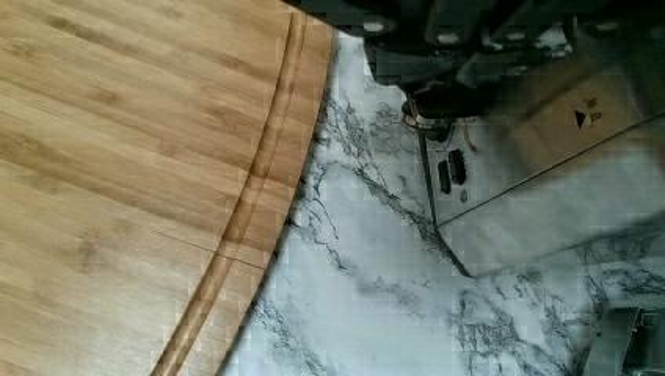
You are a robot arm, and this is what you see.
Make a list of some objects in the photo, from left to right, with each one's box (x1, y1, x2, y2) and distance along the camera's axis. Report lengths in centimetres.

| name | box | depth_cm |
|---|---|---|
| round wooden board | [0, 0, 332, 376] | 24.5 |
| gray metal object | [430, 38, 665, 276] | 14.8 |
| gray metal object | [583, 307, 665, 376] | 21.7 |

